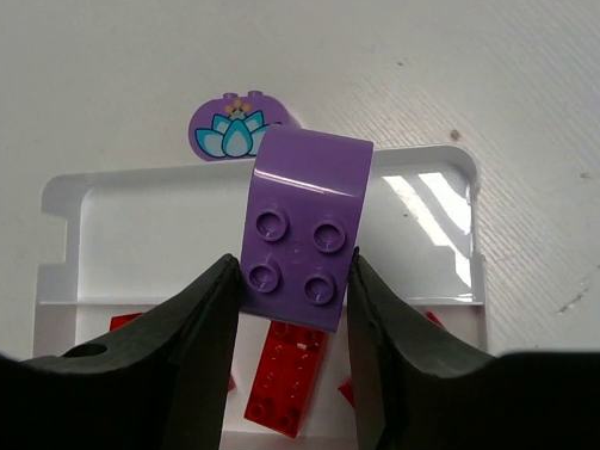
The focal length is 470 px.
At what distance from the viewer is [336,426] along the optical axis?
0.270 metres

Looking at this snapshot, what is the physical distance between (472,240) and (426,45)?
120mm

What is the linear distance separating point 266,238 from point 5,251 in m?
0.299

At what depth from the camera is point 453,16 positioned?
0.274 m

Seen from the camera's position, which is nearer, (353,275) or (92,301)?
(353,275)

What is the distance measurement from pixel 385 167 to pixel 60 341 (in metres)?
0.237

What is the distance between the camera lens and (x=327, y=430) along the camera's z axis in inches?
10.67

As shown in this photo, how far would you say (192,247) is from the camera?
0.304m

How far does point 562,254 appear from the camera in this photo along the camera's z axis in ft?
0.818

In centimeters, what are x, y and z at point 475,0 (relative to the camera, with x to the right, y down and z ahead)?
(10.5, -13.4, 27.2)

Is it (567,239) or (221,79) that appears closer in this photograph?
(567,239)

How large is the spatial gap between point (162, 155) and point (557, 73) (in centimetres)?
25.0

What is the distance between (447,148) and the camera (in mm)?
240

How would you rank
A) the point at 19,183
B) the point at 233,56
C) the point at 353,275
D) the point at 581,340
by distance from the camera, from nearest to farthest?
1. the point at 353,275
2. the point at 581,340
3. the point at 233,56
4. the point at 19,183

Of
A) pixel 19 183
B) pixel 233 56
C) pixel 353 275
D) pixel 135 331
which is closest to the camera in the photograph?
pixel 135 331

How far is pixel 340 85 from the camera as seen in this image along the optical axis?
0.950 feet

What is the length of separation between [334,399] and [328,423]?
0.046 ft

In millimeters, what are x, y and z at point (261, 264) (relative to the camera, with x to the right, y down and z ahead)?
(-11, 11, 133)

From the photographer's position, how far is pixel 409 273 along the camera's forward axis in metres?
0.267

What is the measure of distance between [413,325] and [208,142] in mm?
211

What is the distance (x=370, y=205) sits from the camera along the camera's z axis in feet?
0.906

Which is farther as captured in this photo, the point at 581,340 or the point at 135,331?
the point at 581,340

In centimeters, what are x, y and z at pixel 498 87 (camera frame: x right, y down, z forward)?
(11.5, -8.0, 26.5)
